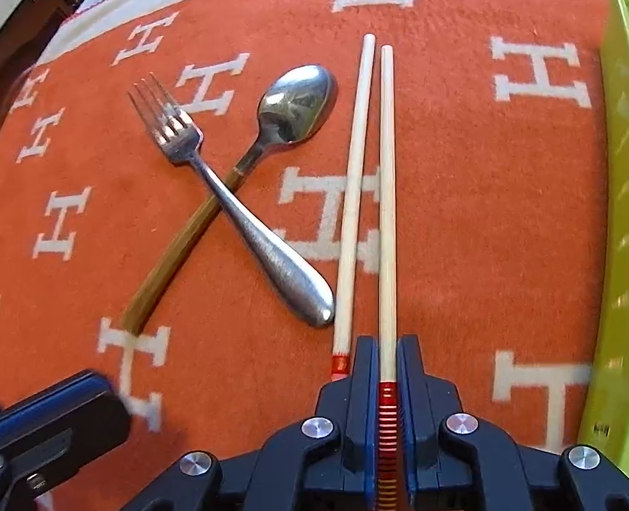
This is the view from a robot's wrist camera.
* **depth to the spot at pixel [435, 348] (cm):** 12.5
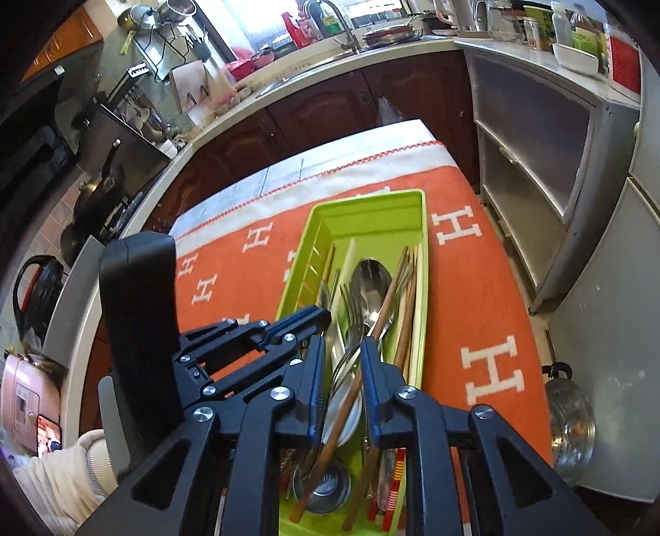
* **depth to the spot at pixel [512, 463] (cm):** 4.6
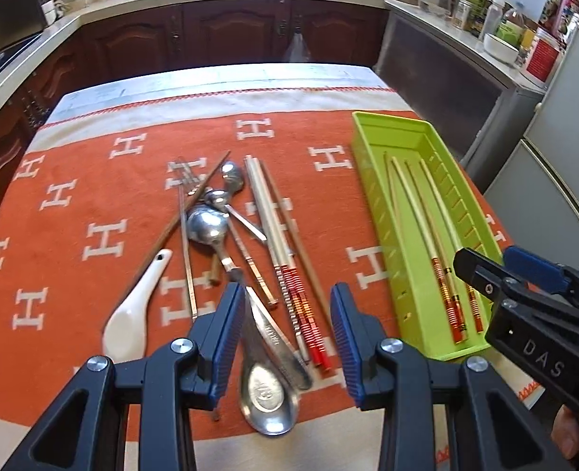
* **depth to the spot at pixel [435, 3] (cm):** 73.3
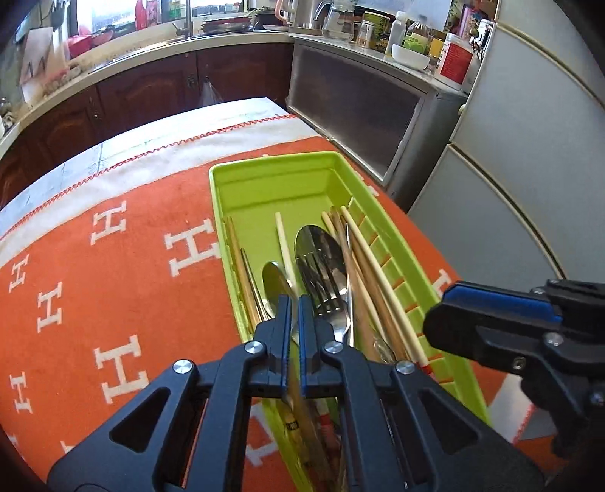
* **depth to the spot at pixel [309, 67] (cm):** 67.7
